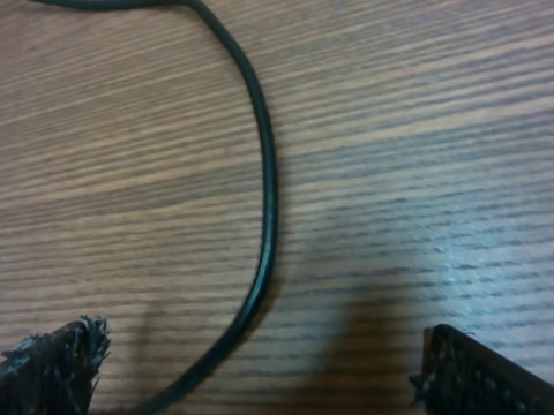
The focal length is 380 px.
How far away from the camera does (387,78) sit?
12.6 cm

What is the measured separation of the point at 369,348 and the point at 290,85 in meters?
0.09

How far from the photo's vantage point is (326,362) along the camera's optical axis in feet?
0.35

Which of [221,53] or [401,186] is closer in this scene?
[401,186]

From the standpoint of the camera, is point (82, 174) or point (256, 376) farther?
point (82, 174)

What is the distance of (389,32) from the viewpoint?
13.1cm

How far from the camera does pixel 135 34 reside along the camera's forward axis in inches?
6.44

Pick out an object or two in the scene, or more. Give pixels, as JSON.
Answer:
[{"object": "single cord", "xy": [264, 173]}]

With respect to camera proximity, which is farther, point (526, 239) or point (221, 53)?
point (221, 53)

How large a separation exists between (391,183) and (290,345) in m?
0.06

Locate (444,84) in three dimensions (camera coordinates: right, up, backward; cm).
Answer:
(5.4, 3.9, -12.1)

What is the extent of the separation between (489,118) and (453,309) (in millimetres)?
58

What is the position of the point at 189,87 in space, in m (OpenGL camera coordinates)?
(-0.035, 0.048, -0.147)

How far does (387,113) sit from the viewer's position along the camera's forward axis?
12.3cm

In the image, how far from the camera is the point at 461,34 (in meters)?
0.12

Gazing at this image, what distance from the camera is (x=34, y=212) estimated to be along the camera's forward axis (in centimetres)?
15.0

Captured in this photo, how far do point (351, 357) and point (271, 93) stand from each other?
0.09 metres

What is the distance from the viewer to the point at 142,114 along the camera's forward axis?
0.490ft
